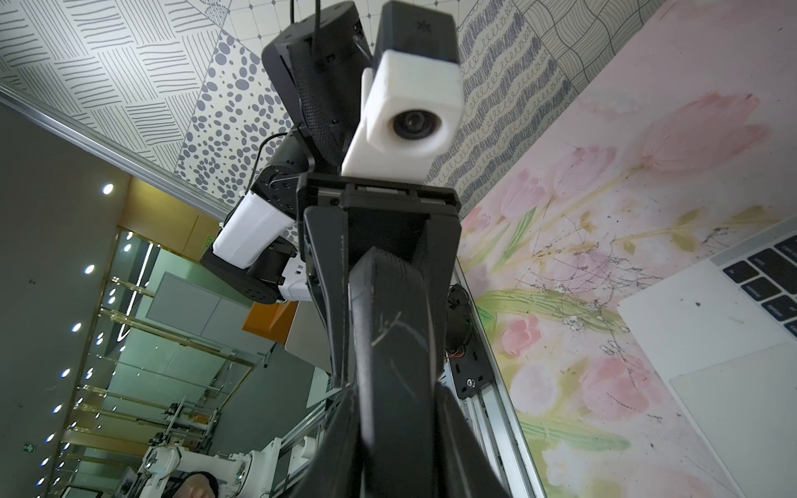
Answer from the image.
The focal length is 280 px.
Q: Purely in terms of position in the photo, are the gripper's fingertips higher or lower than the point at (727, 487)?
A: Higher
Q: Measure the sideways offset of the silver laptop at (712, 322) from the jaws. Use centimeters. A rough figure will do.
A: 30 centimeters to the right
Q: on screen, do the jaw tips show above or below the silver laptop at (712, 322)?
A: Below
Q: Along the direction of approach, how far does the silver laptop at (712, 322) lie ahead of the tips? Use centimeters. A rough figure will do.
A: About 14 centimeters
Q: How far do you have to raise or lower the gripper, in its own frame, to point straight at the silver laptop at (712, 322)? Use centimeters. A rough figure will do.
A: 9 centimeters down
